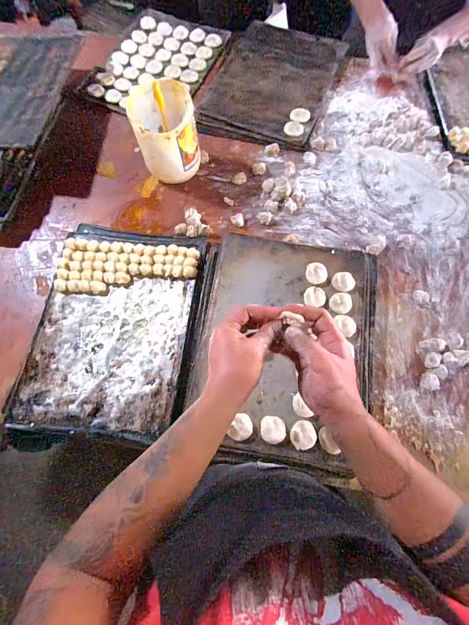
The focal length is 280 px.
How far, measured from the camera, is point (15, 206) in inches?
27.83

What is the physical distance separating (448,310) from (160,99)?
783 mm

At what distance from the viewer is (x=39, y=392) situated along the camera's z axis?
58.3cm

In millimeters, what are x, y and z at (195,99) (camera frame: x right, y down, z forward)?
(-111, -610, 806)

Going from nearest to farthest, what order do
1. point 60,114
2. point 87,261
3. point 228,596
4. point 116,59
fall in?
point 228,596 < point 87,261 < point 60,114 < point 116,59

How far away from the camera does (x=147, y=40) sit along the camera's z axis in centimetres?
86.8

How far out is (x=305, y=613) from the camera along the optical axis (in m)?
0.203

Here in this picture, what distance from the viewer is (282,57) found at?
2.724 feet

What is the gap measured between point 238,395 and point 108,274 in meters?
0.469

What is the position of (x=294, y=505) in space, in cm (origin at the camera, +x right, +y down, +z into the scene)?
(6.5, 21.0, 30.7)

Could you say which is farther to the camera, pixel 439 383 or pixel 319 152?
pixel 319 152

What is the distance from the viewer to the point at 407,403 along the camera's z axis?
57.6 cm

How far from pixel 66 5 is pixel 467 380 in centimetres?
215.6

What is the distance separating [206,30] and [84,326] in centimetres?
97.2

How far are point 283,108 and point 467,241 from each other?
1.981ft

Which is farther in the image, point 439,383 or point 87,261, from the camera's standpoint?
point 87,261

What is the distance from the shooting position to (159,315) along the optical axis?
0.649m

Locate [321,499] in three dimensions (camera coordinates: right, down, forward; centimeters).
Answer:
(9.8, 21.1, 31.9)

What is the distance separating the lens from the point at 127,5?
137.3cm

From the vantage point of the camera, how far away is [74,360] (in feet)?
2.023

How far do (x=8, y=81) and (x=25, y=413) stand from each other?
87.6cm

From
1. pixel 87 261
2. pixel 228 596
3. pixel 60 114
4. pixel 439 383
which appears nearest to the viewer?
pixel 228 596

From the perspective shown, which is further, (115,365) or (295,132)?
(295,132)
